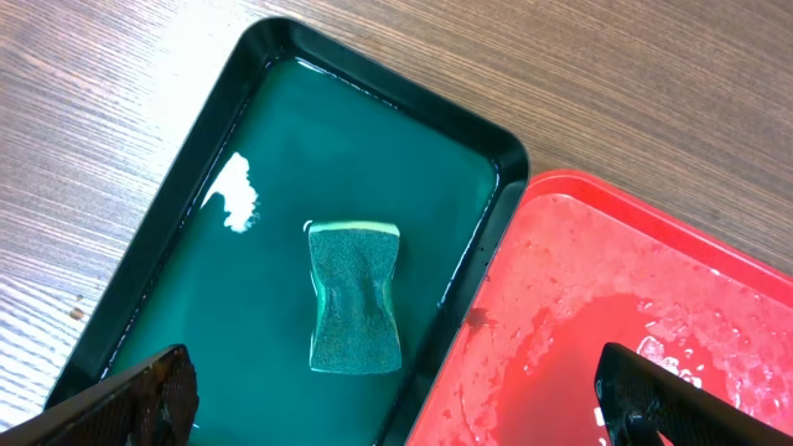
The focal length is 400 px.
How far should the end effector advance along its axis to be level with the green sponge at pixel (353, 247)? Roughly 13.5 centimeters ahead of the tips.
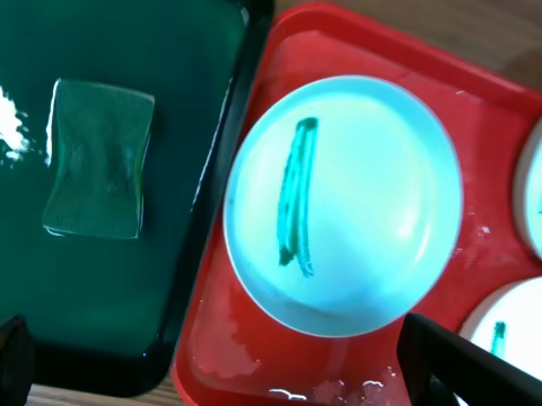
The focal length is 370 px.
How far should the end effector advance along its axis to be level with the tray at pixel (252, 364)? Roughly 12.4 centimeters ahead of the tips.
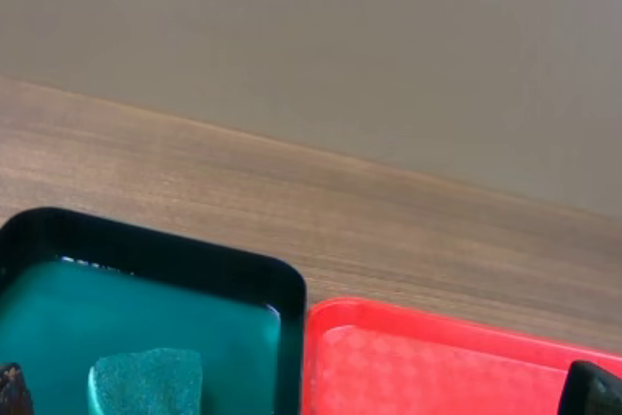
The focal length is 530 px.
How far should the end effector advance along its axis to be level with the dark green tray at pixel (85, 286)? Roughly 20.5 centimeters ahead of the tips.
